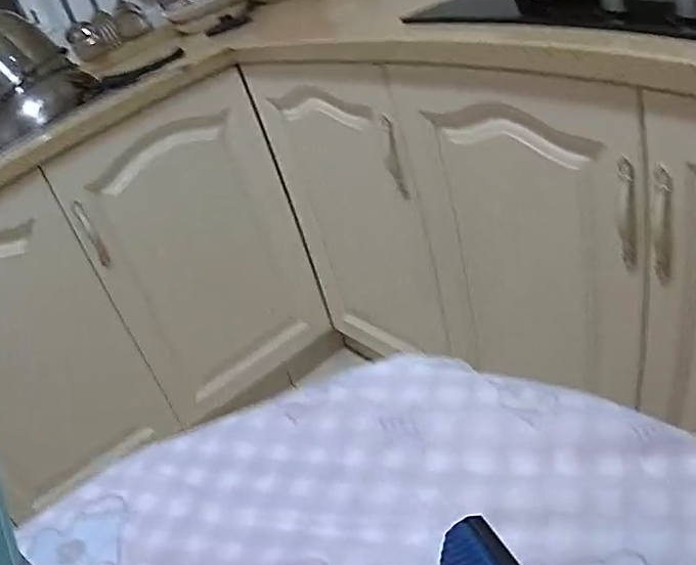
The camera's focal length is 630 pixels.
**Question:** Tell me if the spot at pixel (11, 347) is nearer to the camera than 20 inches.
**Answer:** No.

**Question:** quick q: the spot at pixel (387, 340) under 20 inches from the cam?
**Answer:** No.

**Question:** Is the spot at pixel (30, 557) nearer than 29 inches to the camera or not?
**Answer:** Yes.

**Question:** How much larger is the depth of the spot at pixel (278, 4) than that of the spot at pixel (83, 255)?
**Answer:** 16.6 inches behind.

